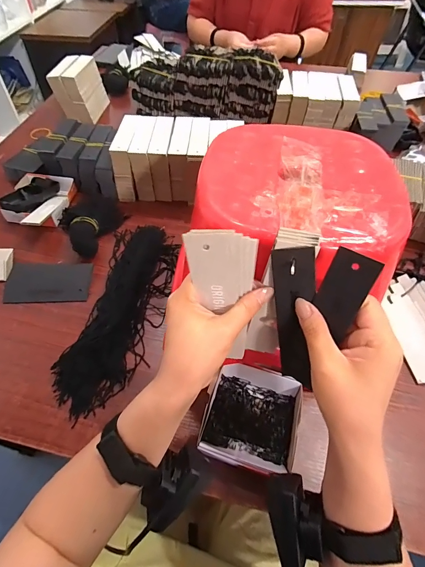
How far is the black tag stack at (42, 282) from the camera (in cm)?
51.4
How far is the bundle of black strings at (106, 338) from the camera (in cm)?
46.4
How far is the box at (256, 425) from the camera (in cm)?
37.1
